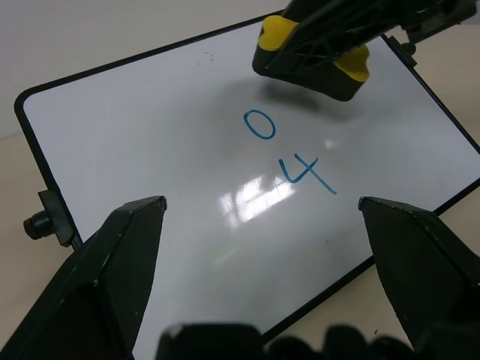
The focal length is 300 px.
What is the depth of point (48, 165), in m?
0.17
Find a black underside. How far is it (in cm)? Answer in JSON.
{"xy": [339, 87], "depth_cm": 17.4}
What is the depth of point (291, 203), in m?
0.19
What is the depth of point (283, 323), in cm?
16.3
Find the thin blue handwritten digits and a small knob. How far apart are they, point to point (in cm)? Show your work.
Thin blue handwritten digits: at (309, 167), depth ≈ 20.1 cm
Small knob: at (37, 222), depth ≈ 15.8 cm
Offset across the image ≈ 15.8 cm
Depth offset = 20.1 - 15.8 = 4.3 cm
Distance = sqrt(offset across the image^2 + depth offset^2) = sqrt(15.8^2 + 4.3^2) = 16.4 cm
